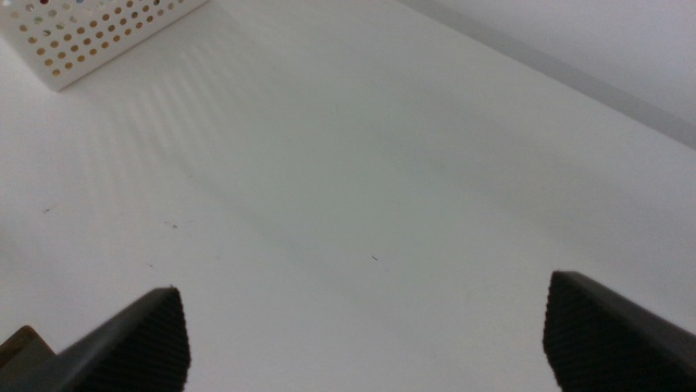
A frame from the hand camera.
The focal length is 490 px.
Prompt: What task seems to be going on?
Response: Unclear; the gripper is over a mostly empty surface

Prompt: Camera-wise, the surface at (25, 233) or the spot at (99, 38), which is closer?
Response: The surface at (25, 233).

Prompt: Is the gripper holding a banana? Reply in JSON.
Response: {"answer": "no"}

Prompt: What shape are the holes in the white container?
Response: Round

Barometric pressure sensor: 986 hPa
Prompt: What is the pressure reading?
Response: The pressure reading is 986 hPa.

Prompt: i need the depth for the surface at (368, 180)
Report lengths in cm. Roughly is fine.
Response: 52 cm.

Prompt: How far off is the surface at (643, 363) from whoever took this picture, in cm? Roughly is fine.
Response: 8 cm.

